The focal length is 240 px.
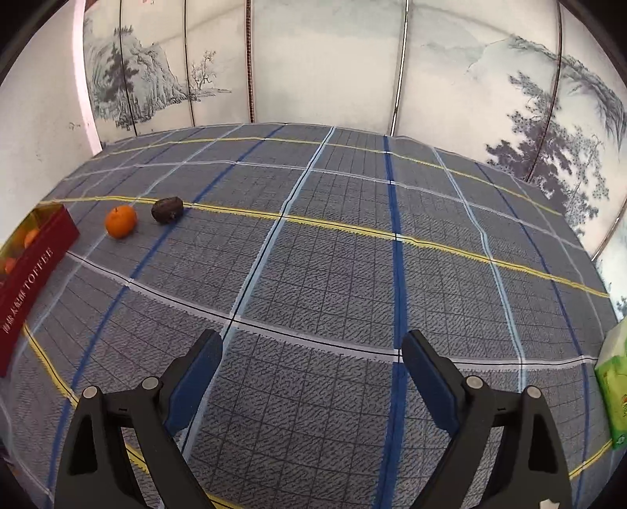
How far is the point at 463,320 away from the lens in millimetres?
143

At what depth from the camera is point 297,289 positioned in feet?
0.530

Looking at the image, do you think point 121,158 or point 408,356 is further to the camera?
point 121,158

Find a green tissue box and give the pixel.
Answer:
[613, 388]

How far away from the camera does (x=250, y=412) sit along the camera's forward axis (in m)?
0.105

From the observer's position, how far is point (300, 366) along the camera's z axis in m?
0.125

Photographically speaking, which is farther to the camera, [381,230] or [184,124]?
[184,124]

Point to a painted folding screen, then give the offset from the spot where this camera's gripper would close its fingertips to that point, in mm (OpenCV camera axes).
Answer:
(314,59), offset (5, -680, 417)

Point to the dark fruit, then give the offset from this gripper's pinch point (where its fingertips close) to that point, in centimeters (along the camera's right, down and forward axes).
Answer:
[167, 210], offset (-13.9, -9.0, 6.7)

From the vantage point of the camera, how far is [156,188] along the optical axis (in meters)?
0.264

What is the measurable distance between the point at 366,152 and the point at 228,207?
0.772 feet

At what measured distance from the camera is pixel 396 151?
13.95 inches

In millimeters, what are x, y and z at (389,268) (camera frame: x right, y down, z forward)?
(58, 2, 176)

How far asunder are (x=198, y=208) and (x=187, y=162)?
155mm

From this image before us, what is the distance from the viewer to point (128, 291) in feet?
0.497

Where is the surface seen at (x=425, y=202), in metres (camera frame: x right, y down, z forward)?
(0.128, -0.071, 0.245)

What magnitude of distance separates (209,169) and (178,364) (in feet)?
0.944

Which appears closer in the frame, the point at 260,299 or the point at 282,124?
the point at 260,299

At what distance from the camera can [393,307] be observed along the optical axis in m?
0.152

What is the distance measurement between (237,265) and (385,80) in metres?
0.735
